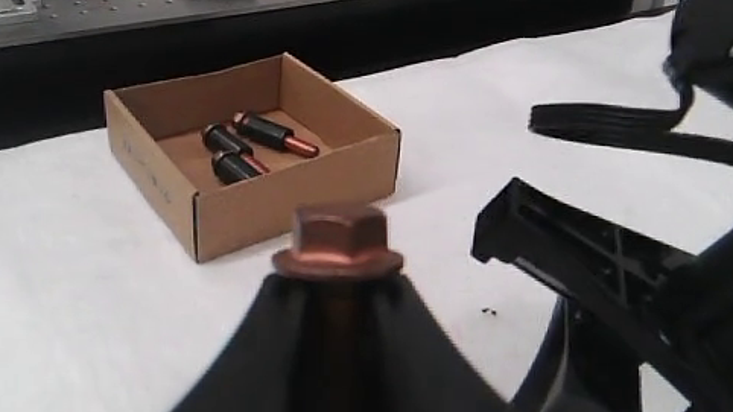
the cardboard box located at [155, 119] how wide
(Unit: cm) roughly 16.9 cm
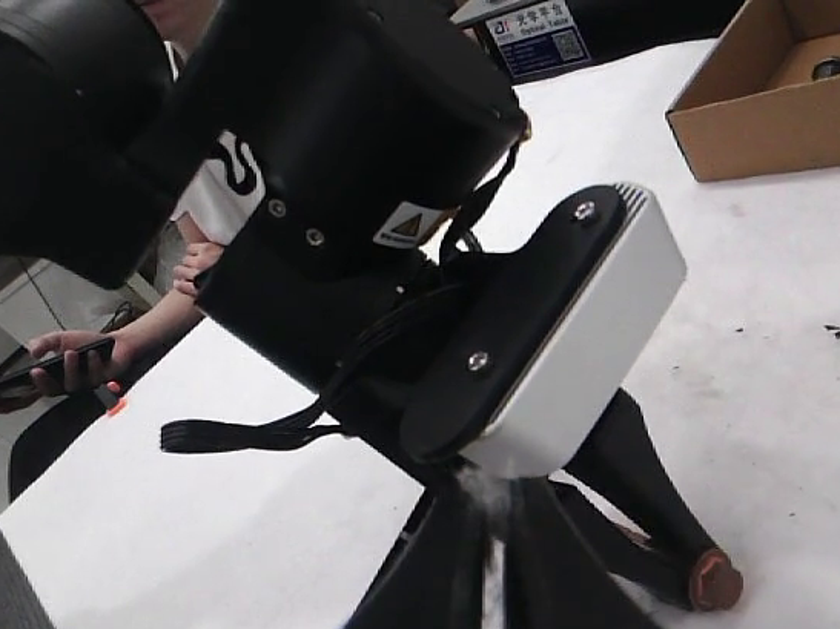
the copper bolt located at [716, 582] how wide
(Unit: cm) roughly 1.8 cm
